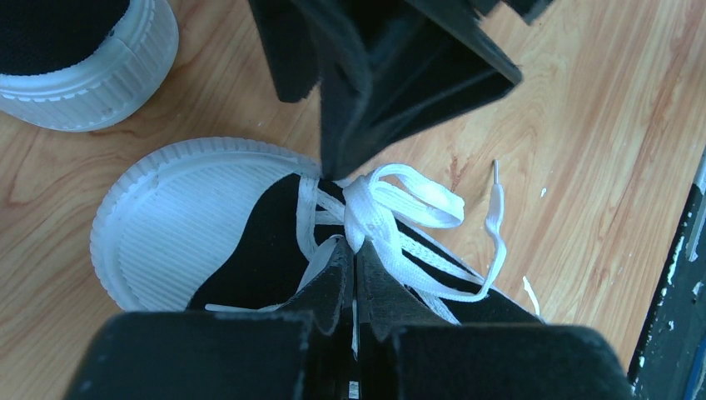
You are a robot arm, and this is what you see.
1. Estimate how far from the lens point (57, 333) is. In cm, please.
14.8
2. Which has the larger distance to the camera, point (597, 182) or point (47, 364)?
point (597, 182)
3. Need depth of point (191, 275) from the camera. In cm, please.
12.9
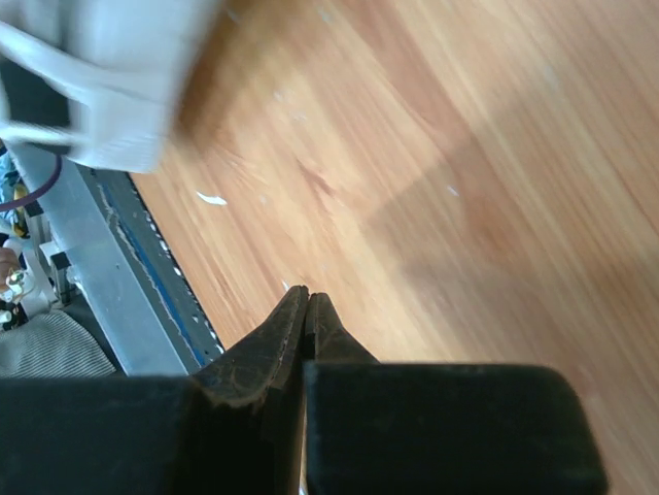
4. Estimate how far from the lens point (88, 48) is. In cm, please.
15.2
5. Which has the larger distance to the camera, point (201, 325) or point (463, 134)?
point (201, 325)
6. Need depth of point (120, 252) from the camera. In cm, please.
46.1
